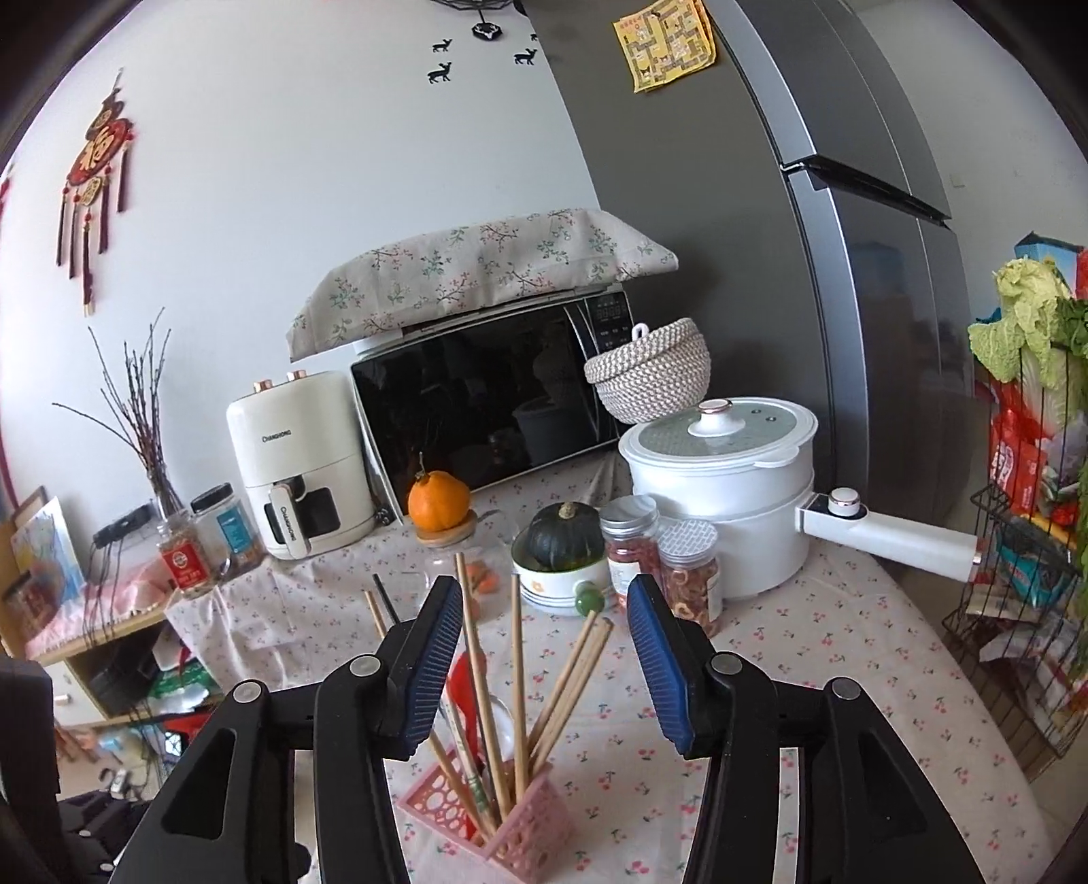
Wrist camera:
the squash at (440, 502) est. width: 0.075 metres.
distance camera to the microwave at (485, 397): 0.610 metres.
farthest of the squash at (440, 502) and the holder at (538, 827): The squash.
